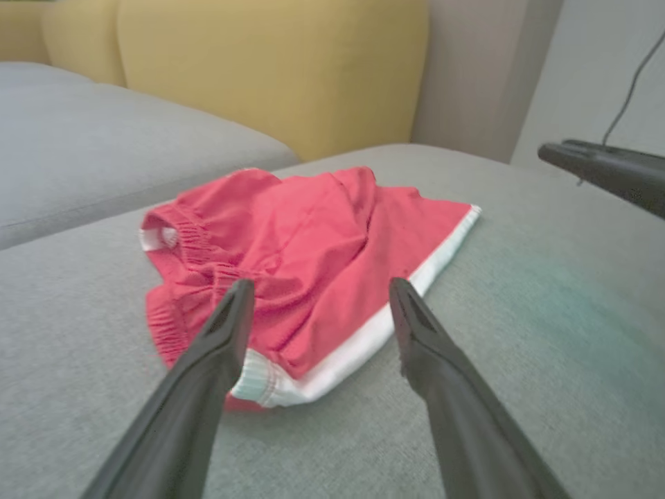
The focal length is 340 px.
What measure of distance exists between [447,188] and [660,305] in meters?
0.232

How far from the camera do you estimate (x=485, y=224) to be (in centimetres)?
34.9

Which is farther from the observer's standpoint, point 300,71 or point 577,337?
point 300,71

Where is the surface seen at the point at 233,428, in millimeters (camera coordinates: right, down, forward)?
(-46, 83, 150)

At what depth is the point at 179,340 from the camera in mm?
170

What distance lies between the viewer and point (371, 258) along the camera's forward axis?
0.228 m

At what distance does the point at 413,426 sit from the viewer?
0.532ft

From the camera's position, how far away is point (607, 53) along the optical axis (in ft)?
2.563

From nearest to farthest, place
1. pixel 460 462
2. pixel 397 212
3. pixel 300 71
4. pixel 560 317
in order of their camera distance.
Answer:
pixel 460 462 < pixel 560 317 < pixel 397 212 < pixel 300 71

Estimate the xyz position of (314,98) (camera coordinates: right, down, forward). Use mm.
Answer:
(-36, -303, 688)

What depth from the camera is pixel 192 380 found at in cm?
6.7

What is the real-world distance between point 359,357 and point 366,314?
29 mm

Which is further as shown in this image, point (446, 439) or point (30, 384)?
point (30, 384)

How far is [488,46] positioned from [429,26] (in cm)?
14.4

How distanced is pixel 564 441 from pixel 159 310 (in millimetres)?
221

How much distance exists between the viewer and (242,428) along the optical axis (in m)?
0.151

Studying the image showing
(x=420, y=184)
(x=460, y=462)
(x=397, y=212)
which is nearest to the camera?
(x=460, y=462)

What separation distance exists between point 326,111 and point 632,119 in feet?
2.340

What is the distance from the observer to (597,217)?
404 mm

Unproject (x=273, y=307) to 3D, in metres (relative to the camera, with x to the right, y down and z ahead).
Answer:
(-0.033, 0.032, 0.187)

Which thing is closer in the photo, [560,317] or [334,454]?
[334,454]

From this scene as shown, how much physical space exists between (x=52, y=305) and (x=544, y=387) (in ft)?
1.009

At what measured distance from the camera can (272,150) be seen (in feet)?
2.194
